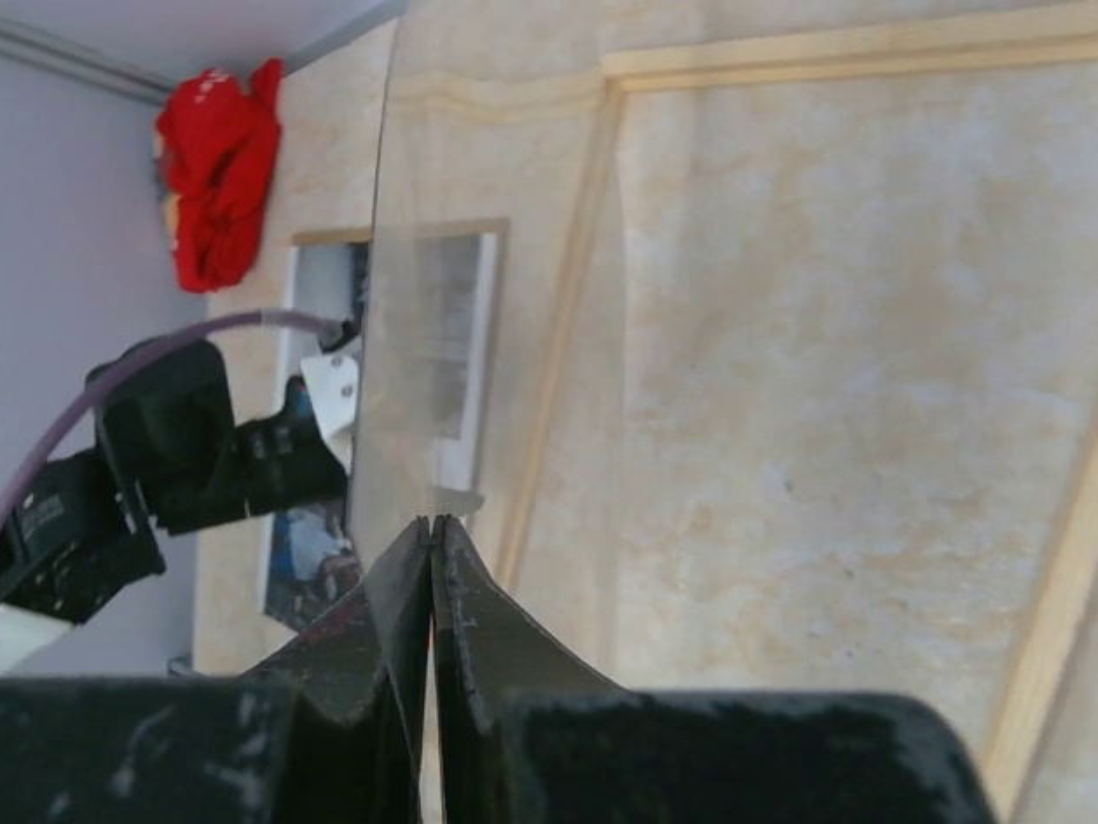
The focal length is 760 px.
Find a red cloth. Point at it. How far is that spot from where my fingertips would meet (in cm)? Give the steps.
Where the fingertips would meet: at (432, 528), depth ≈ 14.9 cm
Red cloth: at (219, 126), depth ≈ 82.2 cm
Forward = object depth - fingertip depth = 82.2 - 14.9 = 67.3 cm
Right of the fingertips ≈ -25.2 cm
Down from the fingertips ≈ -34.6 cm
Total distance = sqrt(forward^2 + right^2 + down^2) = sqrt(67.3^2 + (-25.2)^2 + (-34.6)^2) = 79.8 cm
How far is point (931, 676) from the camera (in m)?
0.374
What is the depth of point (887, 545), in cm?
39.0
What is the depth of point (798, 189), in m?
0.428
